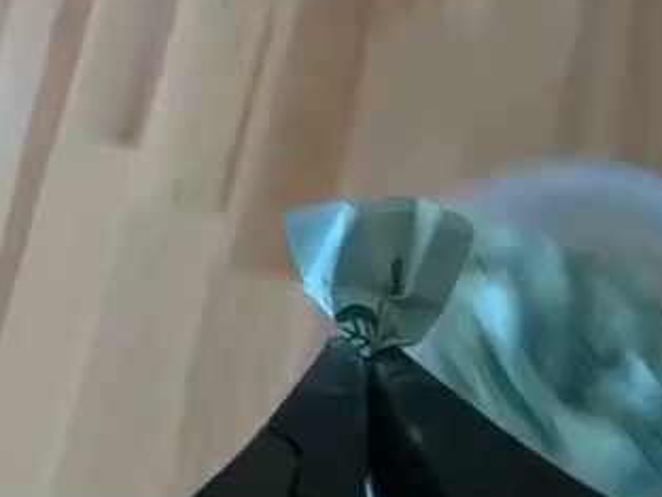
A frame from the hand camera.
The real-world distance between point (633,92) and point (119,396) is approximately 233 mm.
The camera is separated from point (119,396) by 278 mm.
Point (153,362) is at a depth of 278 mm.
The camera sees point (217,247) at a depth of 283 mm.
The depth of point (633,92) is 262 mm.
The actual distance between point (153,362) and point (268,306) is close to 53 mm.
